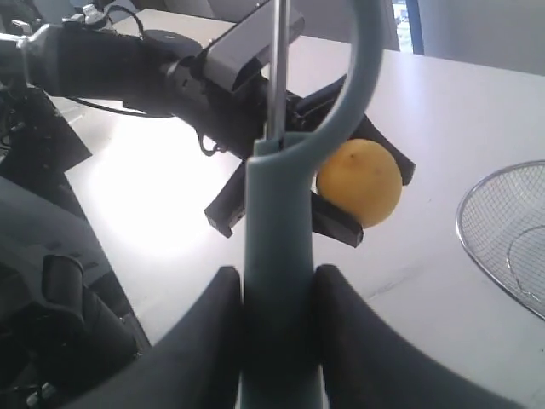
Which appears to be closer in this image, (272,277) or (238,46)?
(272,277)

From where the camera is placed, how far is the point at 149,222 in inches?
29.98

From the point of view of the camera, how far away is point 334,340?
0.266 feet

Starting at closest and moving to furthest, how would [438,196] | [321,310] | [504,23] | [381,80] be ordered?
[321,310]
[438,196]
[381,80]
[504,23]

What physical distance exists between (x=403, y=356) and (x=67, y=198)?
5.243 feet

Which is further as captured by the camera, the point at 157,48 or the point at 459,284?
the point at 459,284

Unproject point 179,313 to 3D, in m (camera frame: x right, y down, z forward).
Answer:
(-0.125, 0.175, 0.574)

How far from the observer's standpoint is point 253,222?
109mm

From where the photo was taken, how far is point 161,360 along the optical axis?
75 mm

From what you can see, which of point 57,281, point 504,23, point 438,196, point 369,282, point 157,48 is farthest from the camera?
point 504,23

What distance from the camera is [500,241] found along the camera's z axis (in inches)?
19.56

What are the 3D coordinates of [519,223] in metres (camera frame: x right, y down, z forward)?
(0.297, 0.045, 0.507)

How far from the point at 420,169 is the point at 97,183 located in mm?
682

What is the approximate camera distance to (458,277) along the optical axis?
0.487 metres

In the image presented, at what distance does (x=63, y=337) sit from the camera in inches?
17.66

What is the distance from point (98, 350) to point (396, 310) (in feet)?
1.129

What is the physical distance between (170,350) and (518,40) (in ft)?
4.362

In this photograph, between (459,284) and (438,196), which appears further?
(438,196)

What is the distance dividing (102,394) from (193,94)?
282 mm

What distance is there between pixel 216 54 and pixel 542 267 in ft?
1.358

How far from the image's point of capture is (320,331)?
0.325 feet

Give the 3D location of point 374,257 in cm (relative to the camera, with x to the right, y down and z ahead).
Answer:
(13.4, 9.4, 54.5)

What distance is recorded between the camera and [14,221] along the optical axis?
1372mm
